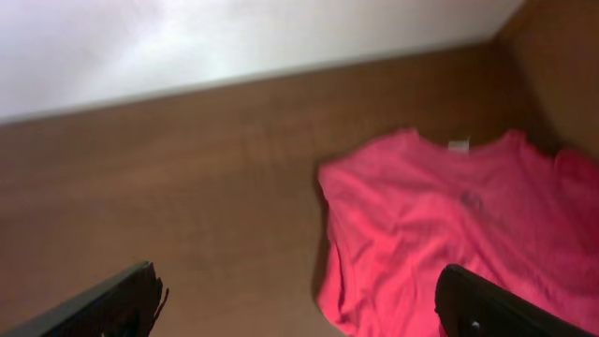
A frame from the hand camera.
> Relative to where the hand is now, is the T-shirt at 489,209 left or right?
Right
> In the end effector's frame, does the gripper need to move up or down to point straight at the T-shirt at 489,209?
Down
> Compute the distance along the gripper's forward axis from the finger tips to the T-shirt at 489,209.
29.8 cm
